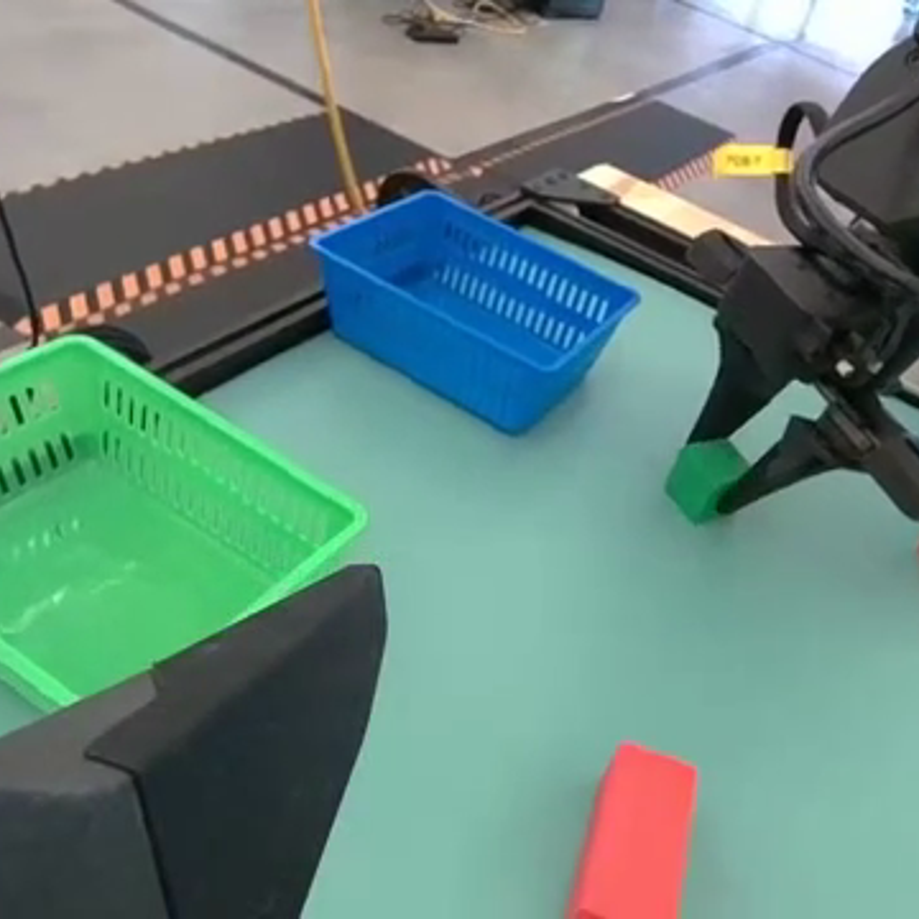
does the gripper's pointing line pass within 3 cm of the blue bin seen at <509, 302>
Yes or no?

No

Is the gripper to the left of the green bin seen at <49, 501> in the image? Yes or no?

No

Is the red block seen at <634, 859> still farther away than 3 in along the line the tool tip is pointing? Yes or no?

Yes

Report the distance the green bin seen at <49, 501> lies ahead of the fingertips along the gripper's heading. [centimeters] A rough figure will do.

22 cm

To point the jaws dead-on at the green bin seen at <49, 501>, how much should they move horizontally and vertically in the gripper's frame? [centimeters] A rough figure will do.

Left 23 cm, down 7 cm

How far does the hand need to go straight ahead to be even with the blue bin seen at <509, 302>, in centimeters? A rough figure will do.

43 cm

